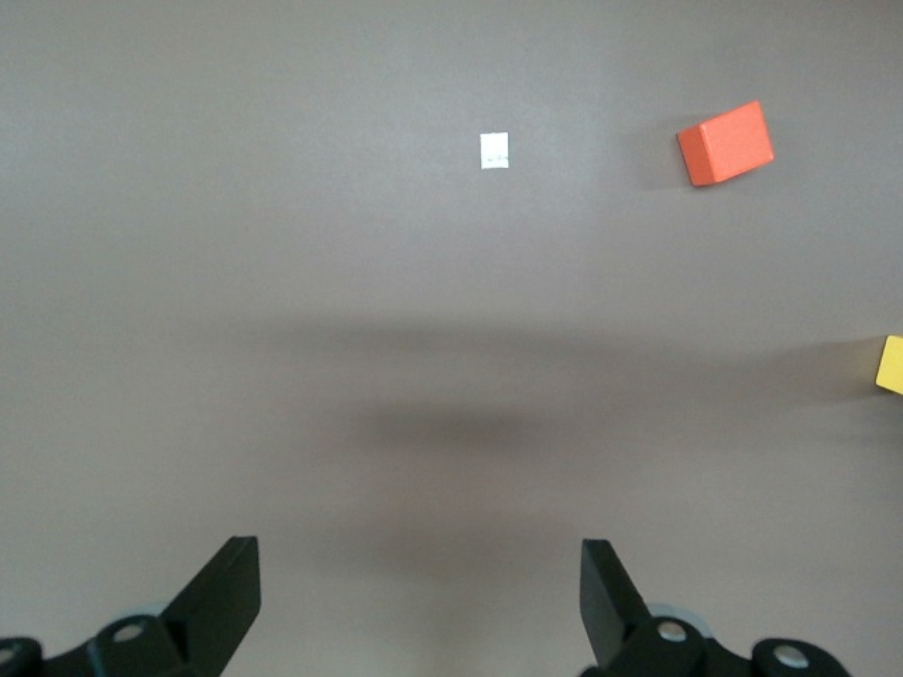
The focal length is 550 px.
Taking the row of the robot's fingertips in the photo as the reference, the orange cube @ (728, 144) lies above it.
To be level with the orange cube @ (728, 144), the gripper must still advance 0.288 metres.
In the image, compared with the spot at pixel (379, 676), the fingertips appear higher.
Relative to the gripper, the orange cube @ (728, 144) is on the right.
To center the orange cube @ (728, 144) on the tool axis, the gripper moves 0.228 metres right and 0.198 metres up.
